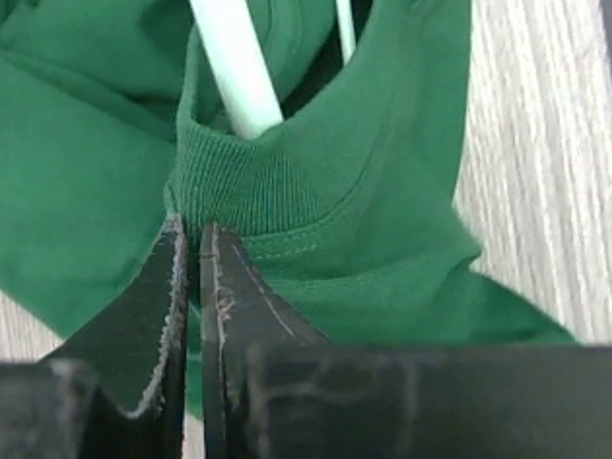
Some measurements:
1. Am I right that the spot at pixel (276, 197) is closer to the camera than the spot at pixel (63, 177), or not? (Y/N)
Y.
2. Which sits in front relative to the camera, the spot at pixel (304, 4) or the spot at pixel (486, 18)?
The spot at pixel (304, 4) sits closer.
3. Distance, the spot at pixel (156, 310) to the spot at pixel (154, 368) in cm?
Somewhere around 2.0 centimeters.
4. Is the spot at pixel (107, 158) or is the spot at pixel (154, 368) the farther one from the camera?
The spot at pixel (107, 158), by depth.
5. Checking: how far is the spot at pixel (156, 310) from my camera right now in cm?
It's roughly 10.0 centimeters from the lens.
